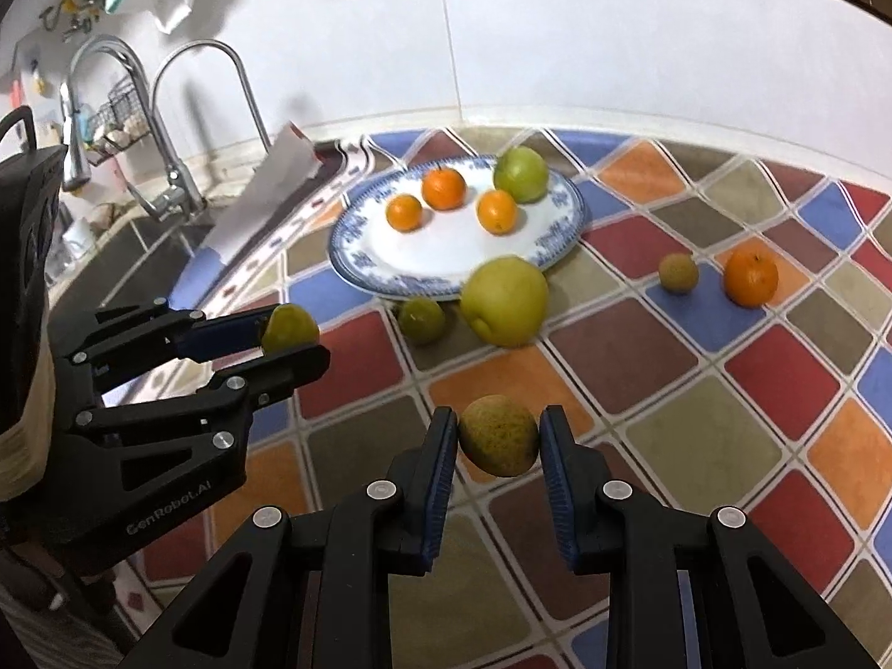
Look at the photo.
If the speckled yellow fruit located at x=497, y=431 and the orange located at x=497, y=208 swapped places, would the speckled yellow fruit located at x=497, y=431 end up closer to the camera than it is now? No.
Suppose someone insists the speckled yellow fruit located at x=497, y=431 is not closer to the camera than the orange located at x=497, y=208. Are they wrong or right? Wrong.
